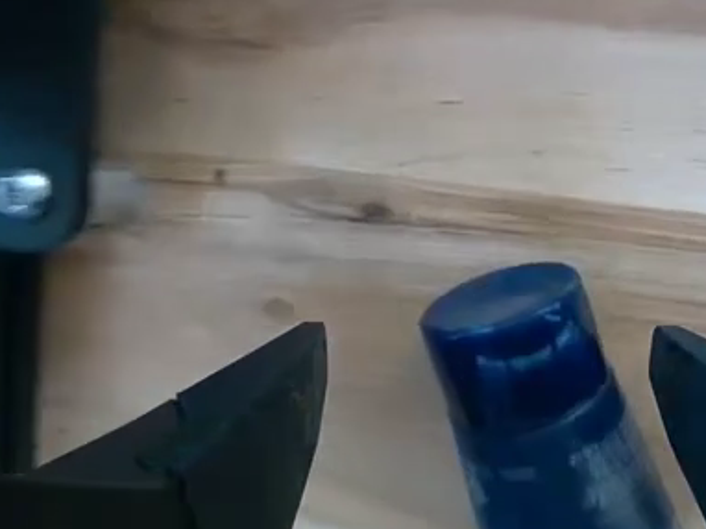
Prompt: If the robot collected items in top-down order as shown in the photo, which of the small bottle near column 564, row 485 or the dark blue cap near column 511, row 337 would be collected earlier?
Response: The dark blue cap

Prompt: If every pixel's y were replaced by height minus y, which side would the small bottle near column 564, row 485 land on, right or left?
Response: Right

